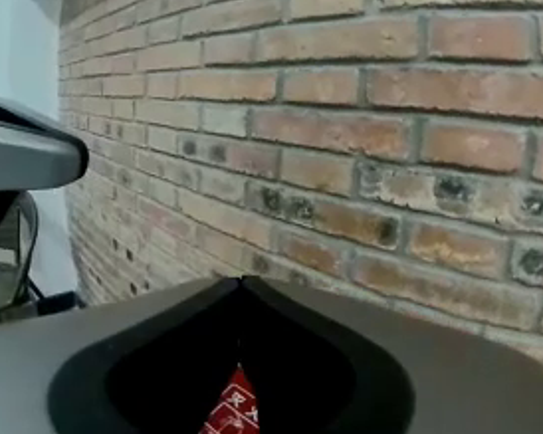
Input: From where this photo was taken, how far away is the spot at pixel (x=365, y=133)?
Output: About 355 millimeters.
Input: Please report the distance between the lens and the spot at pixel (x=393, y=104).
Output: About 323 millimeters.
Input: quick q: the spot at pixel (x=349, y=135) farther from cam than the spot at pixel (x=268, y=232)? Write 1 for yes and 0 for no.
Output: 0
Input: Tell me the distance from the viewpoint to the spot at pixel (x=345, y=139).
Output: About 372 millimeters.
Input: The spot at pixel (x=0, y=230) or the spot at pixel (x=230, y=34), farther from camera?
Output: The spot at pixel (x=0, y=230).
